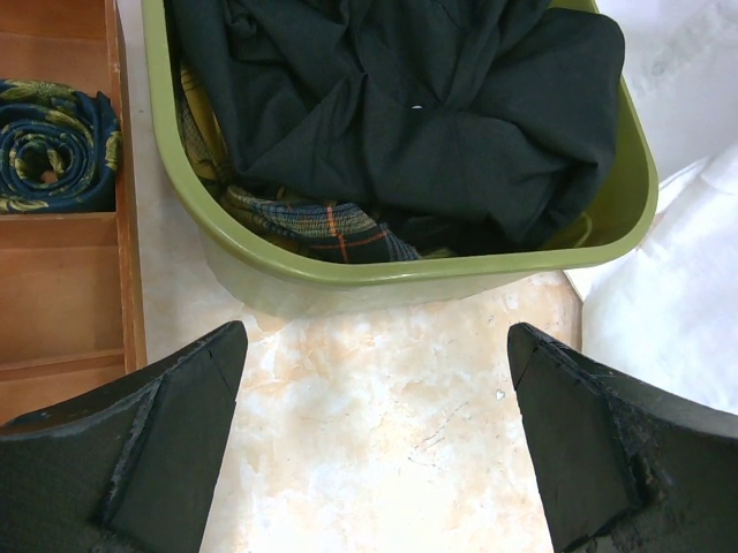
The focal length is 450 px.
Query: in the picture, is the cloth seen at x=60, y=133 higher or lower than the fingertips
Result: Higher.
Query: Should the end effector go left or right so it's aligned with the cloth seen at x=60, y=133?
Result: Left.
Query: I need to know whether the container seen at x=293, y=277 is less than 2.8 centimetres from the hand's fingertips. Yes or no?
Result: No.
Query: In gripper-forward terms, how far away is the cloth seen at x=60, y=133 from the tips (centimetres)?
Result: Approx. 16.5 centimetres.
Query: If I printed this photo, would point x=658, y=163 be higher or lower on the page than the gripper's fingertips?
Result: Higher.
